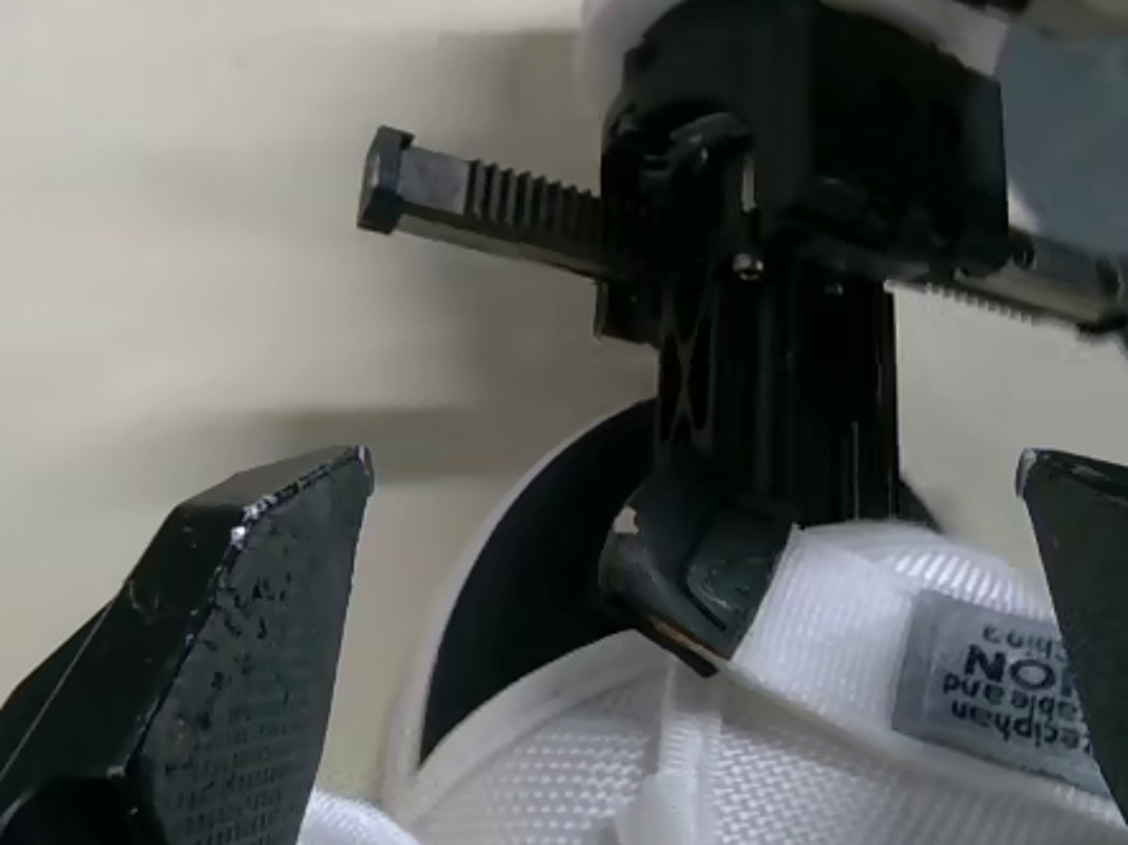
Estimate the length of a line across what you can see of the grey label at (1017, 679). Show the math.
Real span ≈ 1.5 cm
Edges: (993, 759), (1034, 623)
Span in pixels = √((1034 − 993)² + (759 − 623)²) = 142 px
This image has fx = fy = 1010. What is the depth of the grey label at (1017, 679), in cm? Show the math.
Distance = focal length × real span / span in pixels = 1010 × 1.5 / 142 = 10.7 cm
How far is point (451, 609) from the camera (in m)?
0.151
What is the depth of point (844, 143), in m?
0.126
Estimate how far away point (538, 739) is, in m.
0.113
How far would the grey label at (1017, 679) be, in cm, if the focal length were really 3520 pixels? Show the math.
Distance = focal length × real span / span in pixels = 3520 × 1.5 / 142 = 37.2 cm
